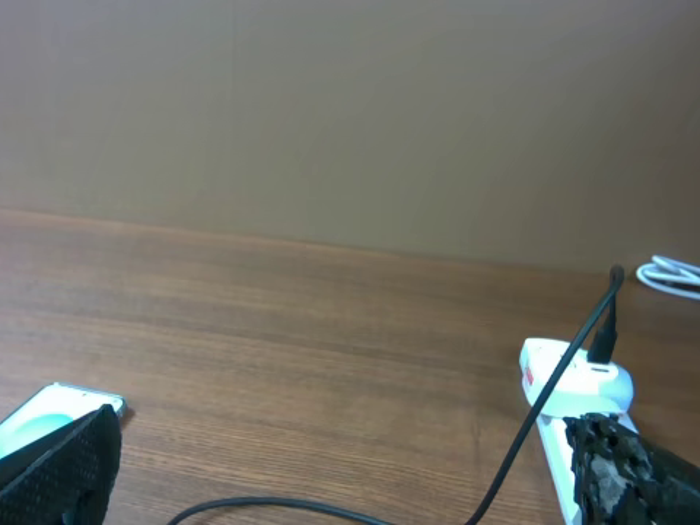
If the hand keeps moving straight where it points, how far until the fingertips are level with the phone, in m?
About 0.192 m
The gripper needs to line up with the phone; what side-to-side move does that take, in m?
0.207 m left
